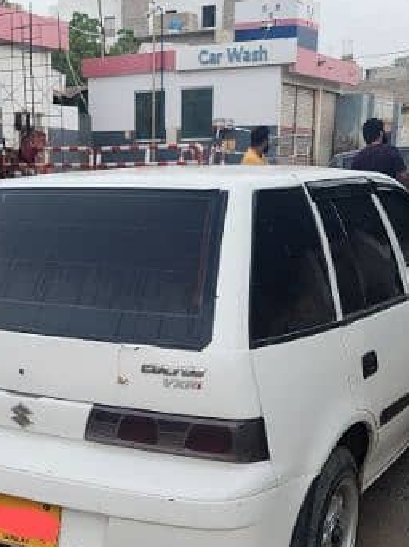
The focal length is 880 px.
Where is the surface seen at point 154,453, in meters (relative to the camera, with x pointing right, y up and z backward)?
(-0.16, -0.58, -2.81)

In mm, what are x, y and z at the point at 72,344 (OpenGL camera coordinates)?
(-443, -237, -2936)

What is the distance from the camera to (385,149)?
9113mm

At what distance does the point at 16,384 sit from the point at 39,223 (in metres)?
0.68

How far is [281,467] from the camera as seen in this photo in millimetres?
2848

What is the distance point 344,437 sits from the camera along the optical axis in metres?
3.38

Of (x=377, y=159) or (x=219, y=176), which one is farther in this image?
(x=377, y=159)

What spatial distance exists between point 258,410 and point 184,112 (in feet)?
113

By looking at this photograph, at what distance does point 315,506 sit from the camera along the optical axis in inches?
121

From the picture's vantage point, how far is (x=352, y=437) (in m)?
3.45

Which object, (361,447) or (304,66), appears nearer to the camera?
(361,447)

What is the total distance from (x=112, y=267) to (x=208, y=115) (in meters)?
33.3

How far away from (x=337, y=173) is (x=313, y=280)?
0.86 m

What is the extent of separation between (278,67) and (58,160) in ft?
34.6

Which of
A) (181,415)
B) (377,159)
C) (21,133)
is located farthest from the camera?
(21,133)

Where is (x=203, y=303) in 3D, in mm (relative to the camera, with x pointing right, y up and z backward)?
(-5, -98, -2880)

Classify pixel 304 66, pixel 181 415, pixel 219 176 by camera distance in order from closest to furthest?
pixel 181 415 → pixel 219 176 → pixel 304 66

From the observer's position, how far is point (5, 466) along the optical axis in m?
2.92

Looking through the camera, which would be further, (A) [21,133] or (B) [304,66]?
(B) [304,66]

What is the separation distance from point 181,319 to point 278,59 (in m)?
32.3

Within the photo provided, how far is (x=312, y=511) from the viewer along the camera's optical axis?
10.0 feet

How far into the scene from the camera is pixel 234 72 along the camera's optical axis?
35.1m

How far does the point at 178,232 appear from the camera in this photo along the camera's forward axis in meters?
3.09
